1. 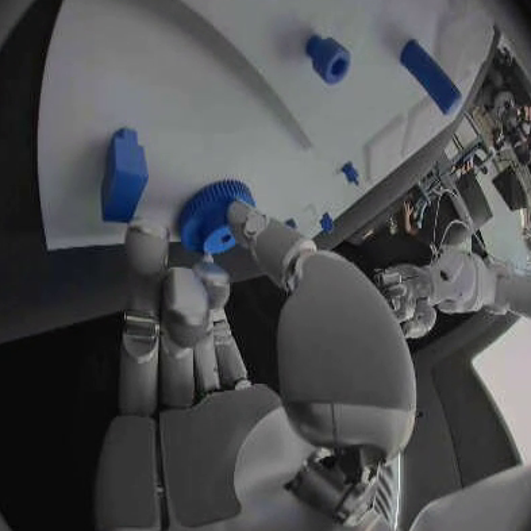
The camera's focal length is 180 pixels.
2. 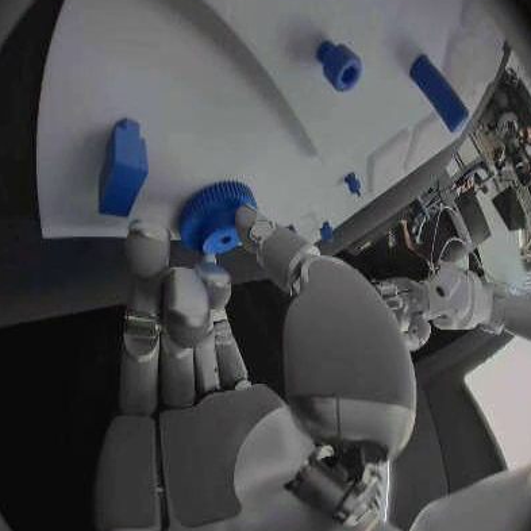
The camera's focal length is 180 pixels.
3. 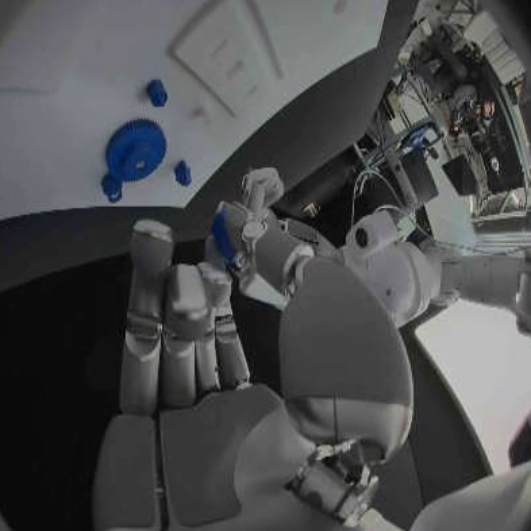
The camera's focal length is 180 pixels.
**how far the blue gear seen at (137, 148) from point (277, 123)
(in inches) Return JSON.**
{"answer_in": 8.3}

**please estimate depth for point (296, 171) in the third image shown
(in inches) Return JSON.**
{"answer_in": 20.3}

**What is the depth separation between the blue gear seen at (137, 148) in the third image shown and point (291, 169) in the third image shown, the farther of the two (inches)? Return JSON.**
{"answer_in": 14.2}

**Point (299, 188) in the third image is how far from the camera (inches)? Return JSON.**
{"answer_in": 53.3}

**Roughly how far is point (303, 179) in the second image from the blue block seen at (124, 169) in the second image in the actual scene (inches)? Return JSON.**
{"answer_in": 5.4}

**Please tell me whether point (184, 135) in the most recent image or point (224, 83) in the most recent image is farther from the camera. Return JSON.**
{"answer": "point (184, 135) in the most recent image"}

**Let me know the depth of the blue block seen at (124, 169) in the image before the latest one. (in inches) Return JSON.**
{"answer_in": 1.7}

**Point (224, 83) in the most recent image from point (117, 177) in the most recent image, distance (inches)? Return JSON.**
{"answer_in": 5.0}

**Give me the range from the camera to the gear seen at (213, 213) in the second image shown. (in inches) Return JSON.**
{"answer_in": 4.3}

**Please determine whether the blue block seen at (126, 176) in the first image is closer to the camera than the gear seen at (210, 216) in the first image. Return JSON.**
{"answer": true}

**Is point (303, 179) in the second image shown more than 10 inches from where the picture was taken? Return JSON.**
{"answer": false}

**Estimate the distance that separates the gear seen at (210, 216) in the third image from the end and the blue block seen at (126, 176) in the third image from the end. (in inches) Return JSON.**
{"answer_in": 2.7}

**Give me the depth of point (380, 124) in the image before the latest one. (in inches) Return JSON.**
{"answer_in": 4.7}

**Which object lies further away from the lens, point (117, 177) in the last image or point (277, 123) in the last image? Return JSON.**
{"answer": "point (277, 123) in the last image"}

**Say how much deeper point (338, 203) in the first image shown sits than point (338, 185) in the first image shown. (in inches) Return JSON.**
{"answer_in": 2.2}

